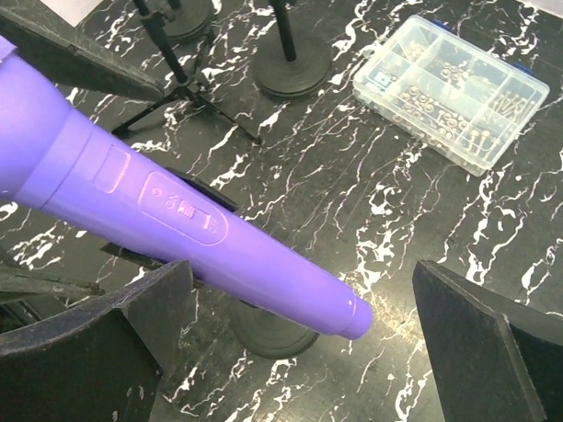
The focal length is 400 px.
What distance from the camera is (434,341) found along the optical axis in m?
0.122

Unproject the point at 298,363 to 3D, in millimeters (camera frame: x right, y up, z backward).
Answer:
(19, -167, -433)

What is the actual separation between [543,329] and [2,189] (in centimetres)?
14.5

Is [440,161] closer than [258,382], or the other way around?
[258,382]

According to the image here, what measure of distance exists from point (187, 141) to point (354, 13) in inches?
12.33

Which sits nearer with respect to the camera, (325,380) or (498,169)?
(325,380)

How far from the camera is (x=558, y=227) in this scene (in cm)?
43.8

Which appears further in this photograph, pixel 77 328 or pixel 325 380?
pixel 325 380

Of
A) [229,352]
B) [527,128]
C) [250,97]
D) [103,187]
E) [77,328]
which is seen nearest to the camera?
[77,328]

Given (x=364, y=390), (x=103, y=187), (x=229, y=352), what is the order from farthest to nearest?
(x=229, y=352)
(x=364, y=390)
(x=103, y=187)

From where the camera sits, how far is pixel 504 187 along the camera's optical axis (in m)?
0.464

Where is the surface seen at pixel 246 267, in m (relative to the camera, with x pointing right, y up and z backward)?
(-0.015, -0.024, -0.169)

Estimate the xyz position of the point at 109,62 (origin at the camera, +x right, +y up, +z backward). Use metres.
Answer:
(-0.072, 0.063, -0.173)

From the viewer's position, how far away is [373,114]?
0.526 meters

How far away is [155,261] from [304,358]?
1.051 feet

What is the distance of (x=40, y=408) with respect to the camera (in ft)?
0.222

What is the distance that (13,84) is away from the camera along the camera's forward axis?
115 millimetres

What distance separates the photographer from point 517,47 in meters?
0.529

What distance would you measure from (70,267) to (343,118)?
15.77 inches

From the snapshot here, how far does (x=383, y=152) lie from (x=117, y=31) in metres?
0.465

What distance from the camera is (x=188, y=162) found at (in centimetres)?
54.4

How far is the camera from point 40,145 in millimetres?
121

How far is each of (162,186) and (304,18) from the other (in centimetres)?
54.0
